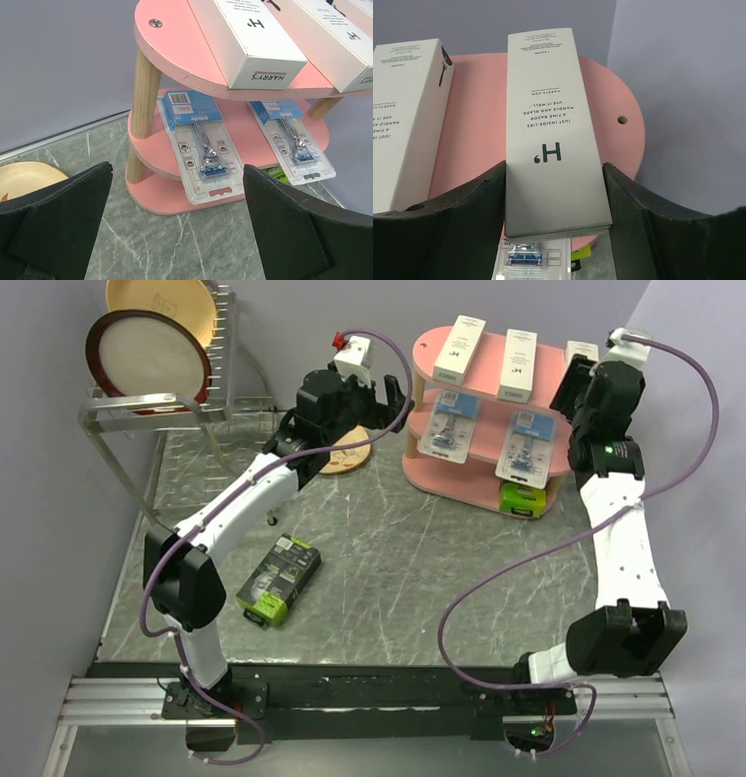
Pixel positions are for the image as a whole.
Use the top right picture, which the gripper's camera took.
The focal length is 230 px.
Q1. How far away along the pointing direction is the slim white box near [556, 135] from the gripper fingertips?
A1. ~0.5 in

